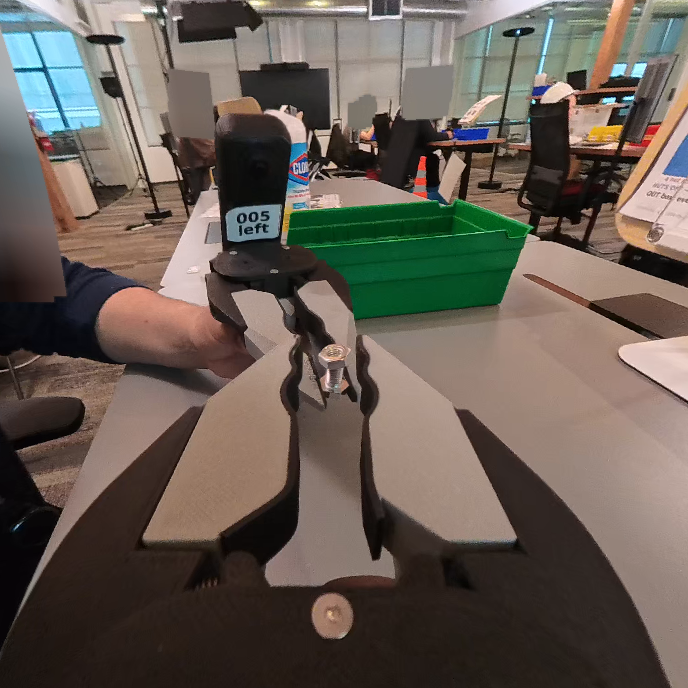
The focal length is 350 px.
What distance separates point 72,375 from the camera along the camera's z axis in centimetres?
173.4

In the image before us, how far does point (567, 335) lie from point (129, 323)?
0.489 metres

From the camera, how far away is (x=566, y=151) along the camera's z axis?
2.413 metres

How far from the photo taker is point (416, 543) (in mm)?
64

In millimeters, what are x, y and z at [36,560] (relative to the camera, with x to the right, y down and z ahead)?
(-239, 168, 252)

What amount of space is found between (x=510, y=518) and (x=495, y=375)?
12.59 inches

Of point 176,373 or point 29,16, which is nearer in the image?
point 176,373

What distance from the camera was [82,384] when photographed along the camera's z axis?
5.422 feet

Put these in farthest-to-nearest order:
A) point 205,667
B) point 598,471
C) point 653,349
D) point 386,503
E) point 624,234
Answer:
point 653,349
point 624,234
point 598,471
point 386,503
point 205,667

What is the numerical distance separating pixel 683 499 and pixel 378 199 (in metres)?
1.166

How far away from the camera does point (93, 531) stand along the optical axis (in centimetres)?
6.0

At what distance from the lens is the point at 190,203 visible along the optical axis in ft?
13.463

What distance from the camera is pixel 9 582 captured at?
0.231m

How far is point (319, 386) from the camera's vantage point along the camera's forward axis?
0.572ft

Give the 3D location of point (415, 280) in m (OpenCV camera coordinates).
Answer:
(0.089, -0.077, 0.455)

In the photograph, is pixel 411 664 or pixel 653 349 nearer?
pixel 411 664

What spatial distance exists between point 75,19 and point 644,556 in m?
7.753

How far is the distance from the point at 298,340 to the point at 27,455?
1.713 metres

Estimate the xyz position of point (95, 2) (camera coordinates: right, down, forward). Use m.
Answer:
(-3.524, -4.782, 5.282)

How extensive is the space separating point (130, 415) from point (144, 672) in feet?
1.080

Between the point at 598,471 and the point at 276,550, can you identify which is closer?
the point at 276,550

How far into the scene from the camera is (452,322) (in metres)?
0.464

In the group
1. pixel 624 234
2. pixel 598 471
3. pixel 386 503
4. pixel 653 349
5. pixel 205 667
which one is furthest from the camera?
pixel 653 349
